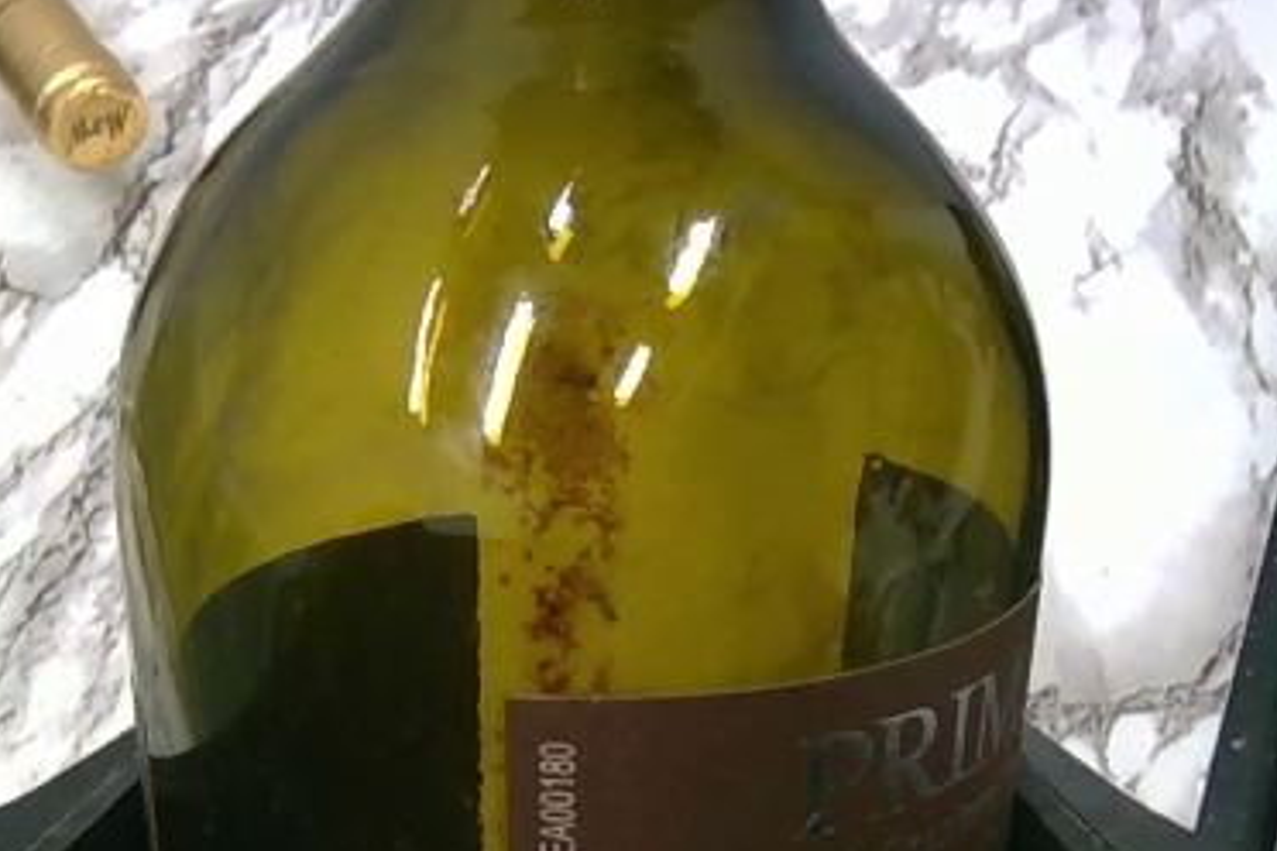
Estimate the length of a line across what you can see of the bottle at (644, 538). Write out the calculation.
Real span ≈ 6.6 cm
Edges: (125, 538), (1041, 538)
Span in pixels = 1041 - 125 = 916 px
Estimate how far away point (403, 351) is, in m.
0.080
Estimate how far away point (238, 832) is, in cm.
9.0
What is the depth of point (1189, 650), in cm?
30.4
